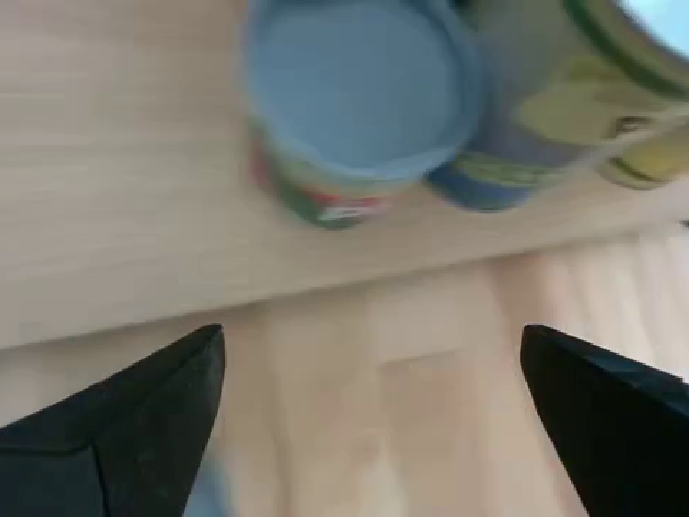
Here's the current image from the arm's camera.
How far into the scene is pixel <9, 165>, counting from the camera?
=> 5.9 inches.
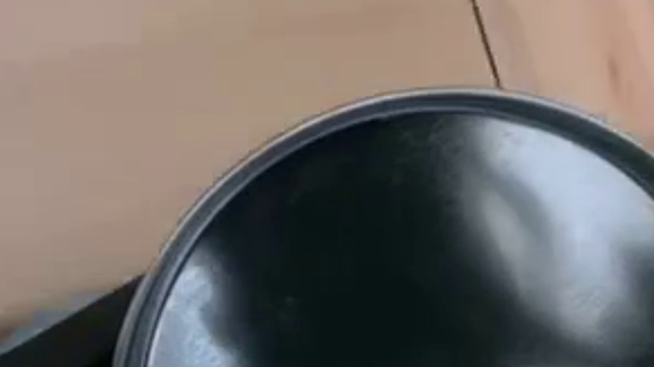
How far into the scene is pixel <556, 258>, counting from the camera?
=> 3.0 inches.
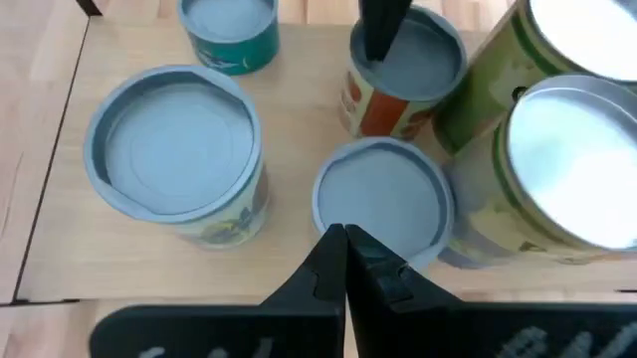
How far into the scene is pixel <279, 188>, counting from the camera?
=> 8.1 inches.
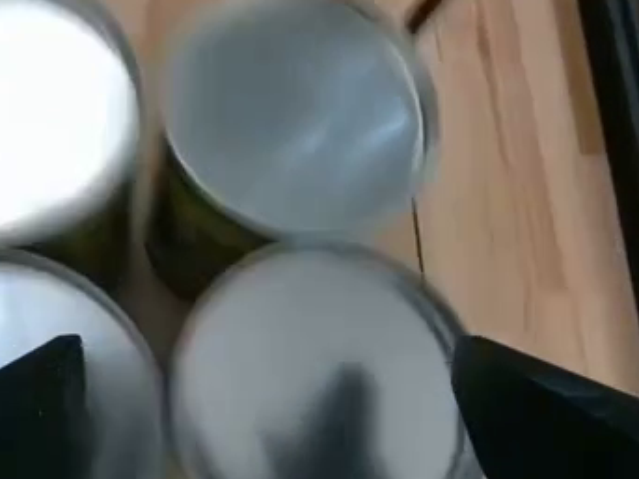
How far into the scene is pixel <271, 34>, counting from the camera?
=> 5.9 inches.
